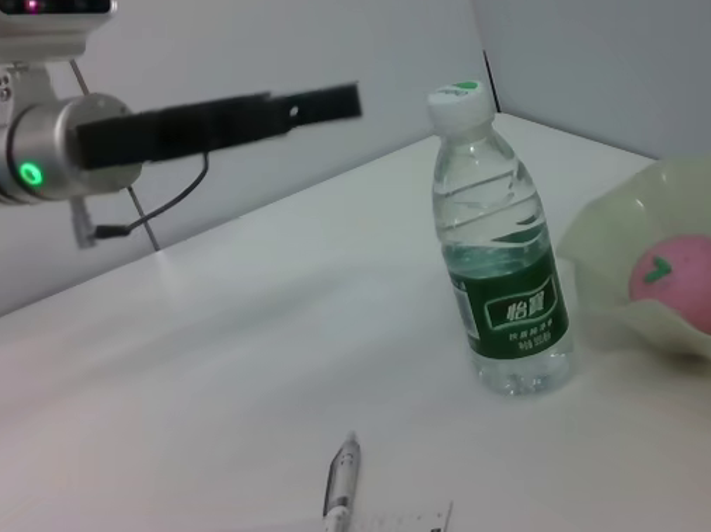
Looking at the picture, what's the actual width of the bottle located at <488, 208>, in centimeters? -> ~5.7 cm.
